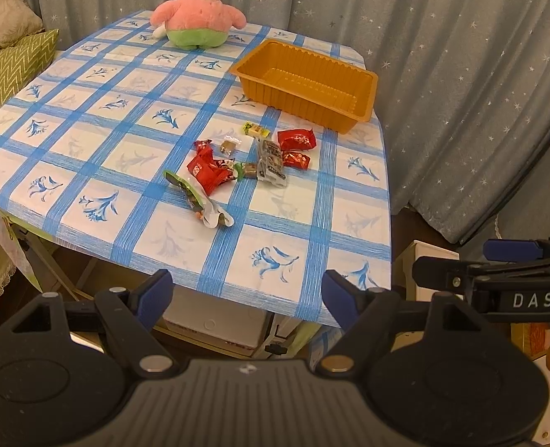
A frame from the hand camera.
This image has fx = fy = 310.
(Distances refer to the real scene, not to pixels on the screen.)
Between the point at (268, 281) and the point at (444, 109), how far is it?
Approximately 106.3 cm
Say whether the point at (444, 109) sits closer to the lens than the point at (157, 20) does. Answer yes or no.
No
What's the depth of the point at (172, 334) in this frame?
Approximately 84.0 cm
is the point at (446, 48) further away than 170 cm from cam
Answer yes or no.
No
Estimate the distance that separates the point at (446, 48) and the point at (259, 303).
Approximately 109.7 cm
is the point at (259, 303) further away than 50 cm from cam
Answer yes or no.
No
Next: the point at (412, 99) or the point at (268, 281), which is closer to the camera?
The point at (268, 281)
